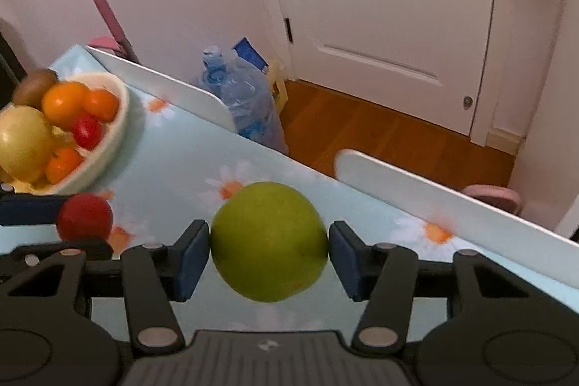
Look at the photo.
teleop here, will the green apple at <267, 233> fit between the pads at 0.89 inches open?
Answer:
no
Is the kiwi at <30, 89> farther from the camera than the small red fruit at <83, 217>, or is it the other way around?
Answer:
the kiwi
